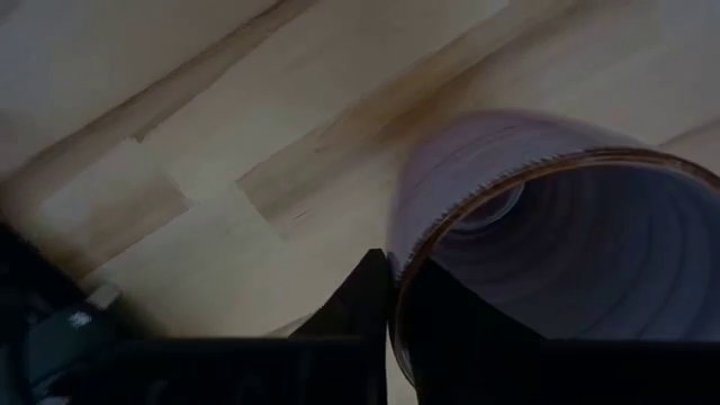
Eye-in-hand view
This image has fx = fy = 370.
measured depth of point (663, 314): 0.112 m
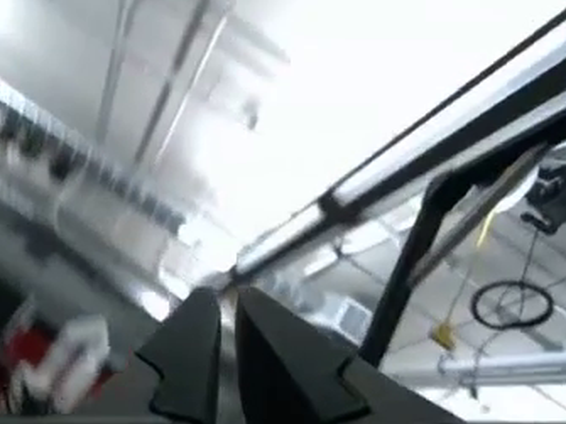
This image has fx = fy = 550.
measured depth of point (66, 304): 4.163 m
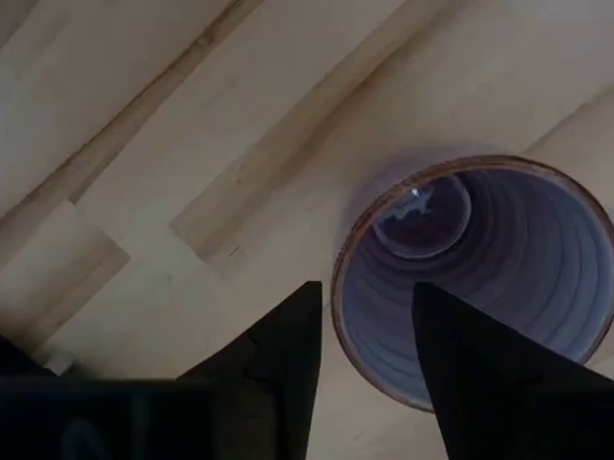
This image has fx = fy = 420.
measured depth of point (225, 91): 0.205 m
